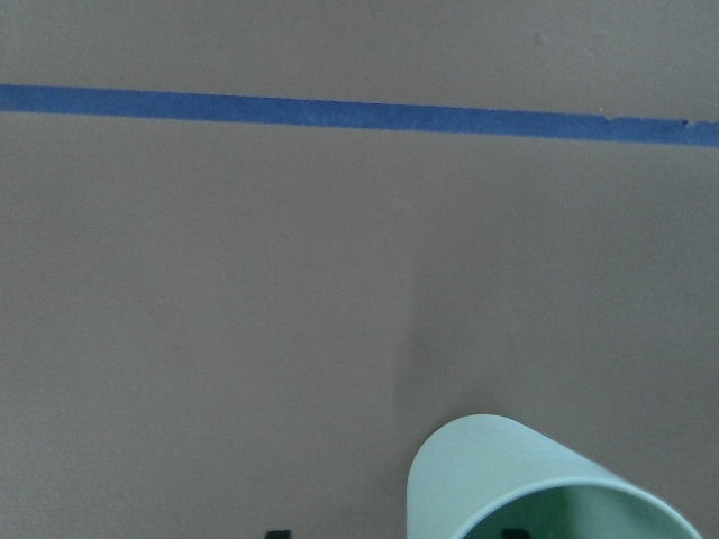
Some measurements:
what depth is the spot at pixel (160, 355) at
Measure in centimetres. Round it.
20 centimetres

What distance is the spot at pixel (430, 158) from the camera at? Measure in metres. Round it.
0.20 metres

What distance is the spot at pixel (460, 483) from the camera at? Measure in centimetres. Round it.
15 centimetres

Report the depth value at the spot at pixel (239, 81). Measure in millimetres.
197 millimetres

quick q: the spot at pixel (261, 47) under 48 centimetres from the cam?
Yes

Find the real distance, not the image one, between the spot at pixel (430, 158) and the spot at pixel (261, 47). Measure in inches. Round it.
3 inches

